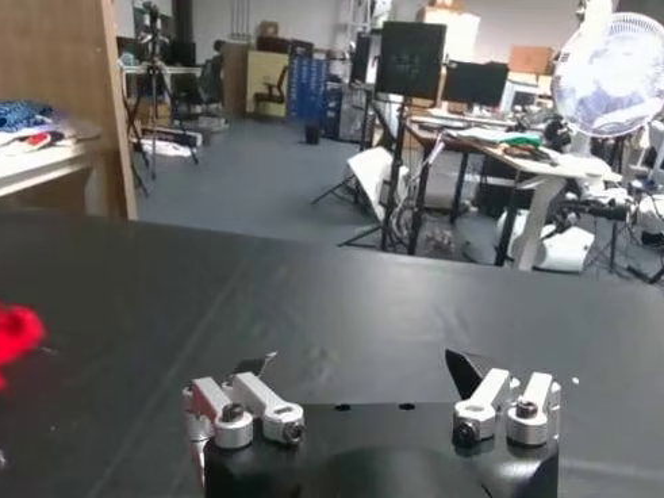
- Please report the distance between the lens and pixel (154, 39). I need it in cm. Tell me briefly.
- From the lens, pixel (154, 39) is about 369.0 centimeters away.
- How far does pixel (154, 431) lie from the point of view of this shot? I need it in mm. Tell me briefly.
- The camera sees pixel (154, 431) at a depth of 306 millimeters.
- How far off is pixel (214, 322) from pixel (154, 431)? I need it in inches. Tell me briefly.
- The straight-line distance between pixel (154, 431) and pixel (214, 322) is 5.5 inches.
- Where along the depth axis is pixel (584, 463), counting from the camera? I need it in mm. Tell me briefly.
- The range from the camera to pixel (584, 463) is 312 millimeters.
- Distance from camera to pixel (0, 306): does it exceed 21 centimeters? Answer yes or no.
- yes
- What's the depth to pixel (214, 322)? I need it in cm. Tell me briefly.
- The distance from the camera to pixel (214, 322) is 43.4 centimeters.
